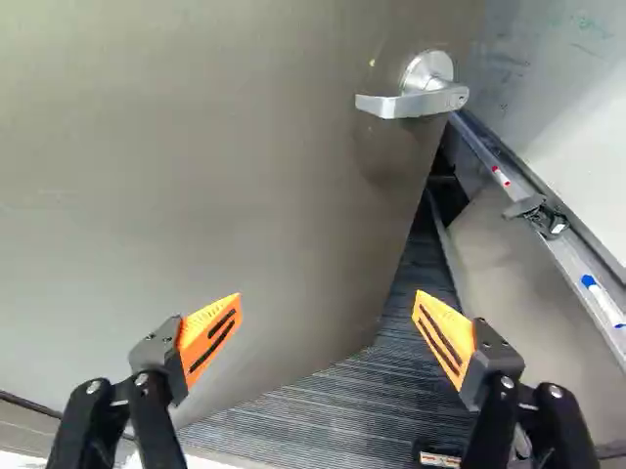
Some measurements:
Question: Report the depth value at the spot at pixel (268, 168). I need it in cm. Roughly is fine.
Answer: It's 34 centimetres away.

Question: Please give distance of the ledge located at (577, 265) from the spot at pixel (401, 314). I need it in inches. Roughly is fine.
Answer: About 30 inches.

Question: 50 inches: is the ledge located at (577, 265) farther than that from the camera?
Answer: no

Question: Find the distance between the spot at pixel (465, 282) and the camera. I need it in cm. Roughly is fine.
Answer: The depth is 123 centimetres.

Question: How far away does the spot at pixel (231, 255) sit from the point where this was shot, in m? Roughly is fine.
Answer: Close to 0.42 metres.

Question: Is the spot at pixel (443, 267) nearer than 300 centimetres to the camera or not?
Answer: yes

